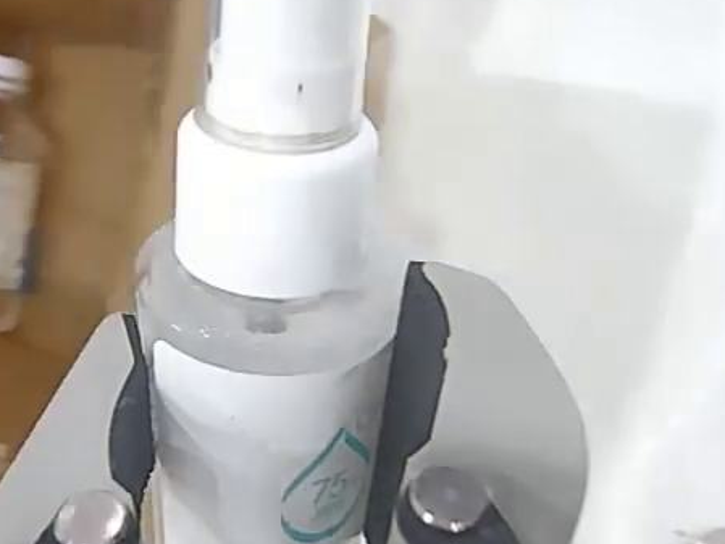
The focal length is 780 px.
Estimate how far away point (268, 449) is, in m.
0.107
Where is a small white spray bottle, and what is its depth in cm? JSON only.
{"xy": [267, 301], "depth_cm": 9.8}
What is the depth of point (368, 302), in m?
0.106
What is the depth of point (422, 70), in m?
0.387
